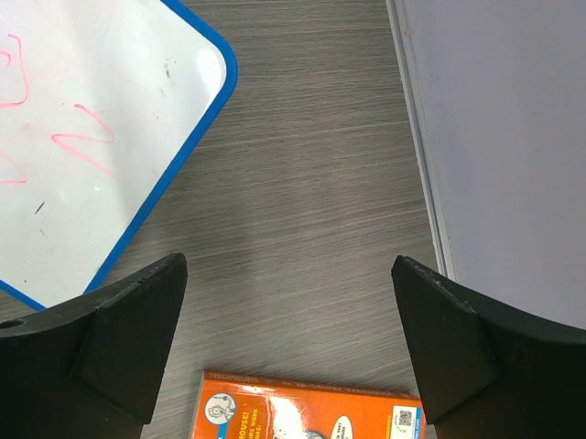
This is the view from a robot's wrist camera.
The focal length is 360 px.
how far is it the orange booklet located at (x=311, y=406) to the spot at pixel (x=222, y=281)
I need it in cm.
They're about 12.4 centimeters apart.
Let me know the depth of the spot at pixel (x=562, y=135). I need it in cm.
Maybe 26.5 centimeters.
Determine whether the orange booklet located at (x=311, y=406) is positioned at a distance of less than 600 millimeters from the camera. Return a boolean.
true
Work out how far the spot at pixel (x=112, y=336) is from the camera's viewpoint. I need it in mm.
Somewhere near 89 millimeters.
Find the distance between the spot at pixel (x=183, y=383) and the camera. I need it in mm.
It's roughly 284 millimeters from the lens.
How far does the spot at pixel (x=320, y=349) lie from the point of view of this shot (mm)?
The camera is 316 millimeters from the spot at pixel (x=320, y=349).
